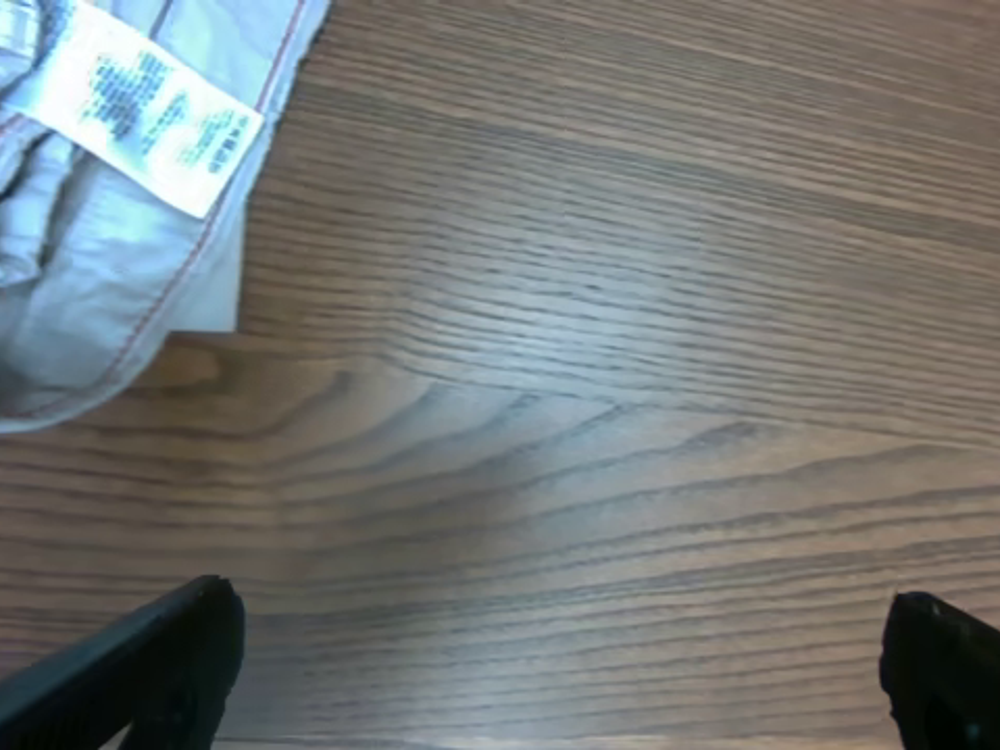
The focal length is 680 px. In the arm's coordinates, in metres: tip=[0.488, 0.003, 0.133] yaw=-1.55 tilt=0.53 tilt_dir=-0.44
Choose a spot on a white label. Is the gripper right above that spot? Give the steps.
White label: pixel (144, 103)
Spot straight below the gripper: (462, 480)
Error right in the picture ≈ -0.091 m
Error up in the picture ≈ 0.109 m
Picture right, in the arm's axes = (cos(yaw), sin(yaw)) = (cos(-1.55), sin(-1.55)) = (0.021, -1.000)
Picture up, in the arm's axes = (-sin(yaw), cos(yaw)) = (1.000, 0.021)
Move = error right × picture right + error up × picture up = -0.091 × (0.021, -1.000) + 0.109 × (1.000, 0.021) = (0.107, 0.093) m
New position = tip + move = (0.488, 0.003) + (0.107, 0.093) = (0.595, 0.096) m
Length of the move = √(0.107² + 0.093²) = 0.142 m
Lined up (within 0.02 m)? 0.142 ≥ 0.02, so no
